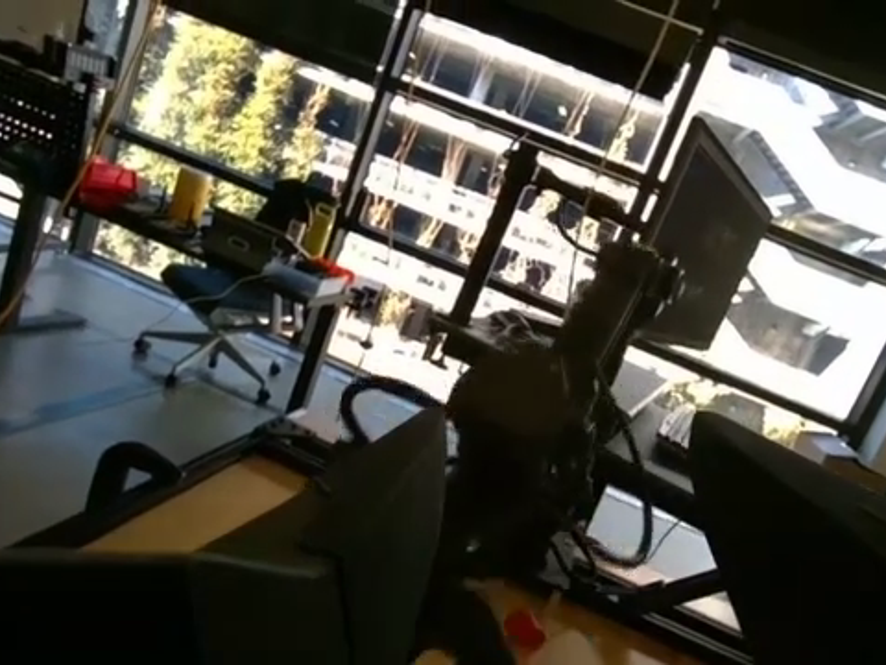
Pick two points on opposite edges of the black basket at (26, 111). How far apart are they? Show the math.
Actual size ≈ 34.3 cm
Edge pixels: (7, 161), (38, 74)
Apparent size = √((38 − 7)² + (161 − 74)²) = 92 px
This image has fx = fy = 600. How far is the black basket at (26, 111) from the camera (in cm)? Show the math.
Distance = focal length × actual size ÷ apparent size = 600 × 34.3 ÷ 92 = 223.7 cm
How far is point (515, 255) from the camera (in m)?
3.353
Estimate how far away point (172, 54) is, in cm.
353.8
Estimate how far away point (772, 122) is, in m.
3.162
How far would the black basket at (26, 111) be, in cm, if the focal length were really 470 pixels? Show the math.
Distance = focal length × actual size ÷ apparent size = 470 × 34.3 ÷ 92 = 175.2 cm
